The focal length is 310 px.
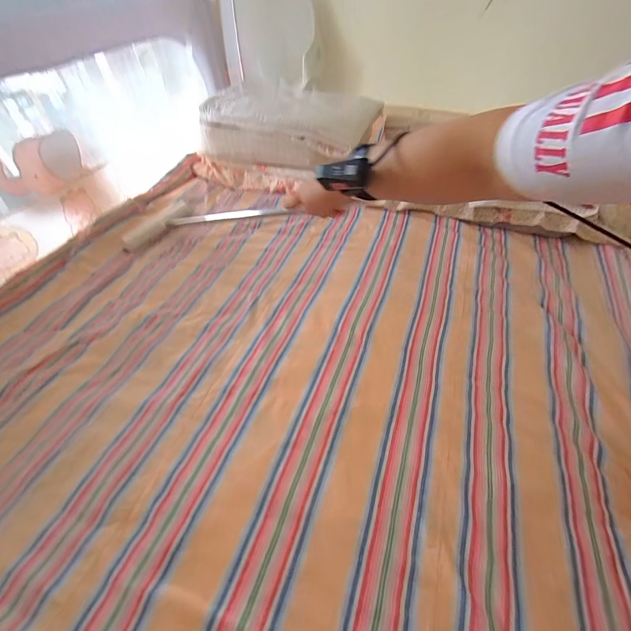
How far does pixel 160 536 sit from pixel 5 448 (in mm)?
353

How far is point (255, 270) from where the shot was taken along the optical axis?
81.5 cm

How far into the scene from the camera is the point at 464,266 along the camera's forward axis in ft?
2.566

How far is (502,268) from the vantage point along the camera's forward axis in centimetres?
78.7

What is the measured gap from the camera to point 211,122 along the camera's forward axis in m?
1.022

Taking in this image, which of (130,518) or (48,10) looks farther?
(48,10)

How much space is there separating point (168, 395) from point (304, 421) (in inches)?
10.39

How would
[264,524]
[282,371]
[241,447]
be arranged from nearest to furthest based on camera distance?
[264,524] → [241,447] → [282,371]

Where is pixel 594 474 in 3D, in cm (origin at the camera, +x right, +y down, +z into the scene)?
(44.7, 25.5, 50.0)

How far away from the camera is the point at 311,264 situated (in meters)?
0.841

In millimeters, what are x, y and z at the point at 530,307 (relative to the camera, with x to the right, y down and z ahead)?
(500, -20, 726)

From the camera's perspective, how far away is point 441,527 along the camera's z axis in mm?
434

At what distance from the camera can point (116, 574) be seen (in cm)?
40.9

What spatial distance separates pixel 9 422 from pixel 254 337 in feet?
1.537

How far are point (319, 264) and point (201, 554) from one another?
644 millimetres

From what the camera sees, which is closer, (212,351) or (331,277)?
(212,351)

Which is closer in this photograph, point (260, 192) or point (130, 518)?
point (130, 518)

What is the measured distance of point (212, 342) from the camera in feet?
2.181

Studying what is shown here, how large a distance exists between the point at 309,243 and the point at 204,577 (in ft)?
2.494

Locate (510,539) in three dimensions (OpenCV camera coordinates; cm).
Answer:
(28.0, 32.0, 44.6)

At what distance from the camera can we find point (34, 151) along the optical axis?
82.9 centimetres

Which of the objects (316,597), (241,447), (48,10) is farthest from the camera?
(48,10)

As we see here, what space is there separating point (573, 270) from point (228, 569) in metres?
1.026
